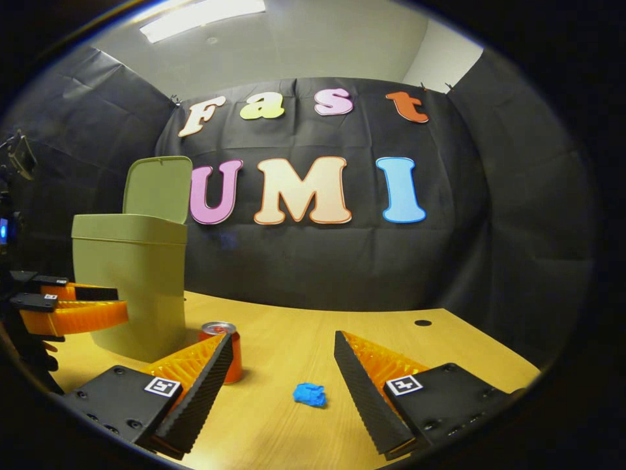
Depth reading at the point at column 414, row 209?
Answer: 0.727 m
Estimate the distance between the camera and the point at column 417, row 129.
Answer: 0.759 m
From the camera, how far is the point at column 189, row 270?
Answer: 0.860 m
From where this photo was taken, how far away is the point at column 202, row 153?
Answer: 0.910 m
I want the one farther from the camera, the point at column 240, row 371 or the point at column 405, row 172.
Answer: the point at column 405, row 172
